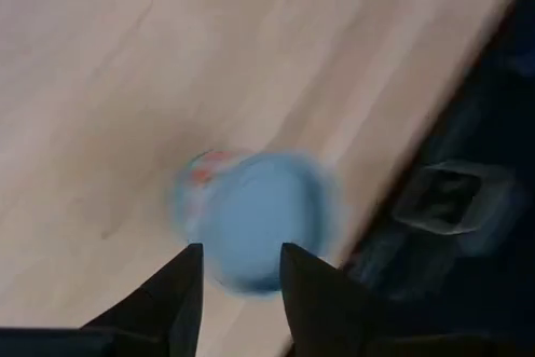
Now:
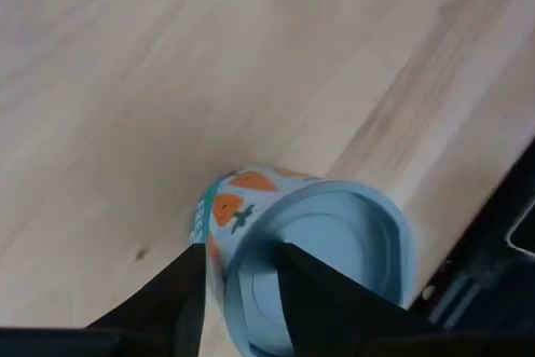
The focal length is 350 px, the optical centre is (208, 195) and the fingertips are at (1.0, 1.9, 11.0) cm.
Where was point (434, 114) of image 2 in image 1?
[342, 112]
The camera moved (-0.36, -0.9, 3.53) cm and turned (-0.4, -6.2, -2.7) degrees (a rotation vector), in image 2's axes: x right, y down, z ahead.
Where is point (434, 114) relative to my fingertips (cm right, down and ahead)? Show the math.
Match in image 1: (342, 112)
Lens distortion: small
With the camera's turn undone = (342, 112) rotated by (0.4, 6.2, 2.7) degrees = (392, 113)
Shift in x = 392 - 434 = -42 px
Pixels from centre = 392 - 208 = 184 px
Depth = (focal length * move right - pixels from centre * move ahead) / shift = (350 * (-0.36) - 184 * 3.53) / (-42) = (-126 - 649.52) / (-42) = -775.52 / (-42) = 18.5 cm
Right of the camera ≈ 12.1 cm
Down from the camera ≈ -4.3 cm
From the fingertips = (right, down, depth) - fingertips = (12.1, -4.3, 18.5) - (1.0, 1.9, 11.0) = (11.1, -6.2, 7.5) cm
Would closing now pinch that exact spot? no
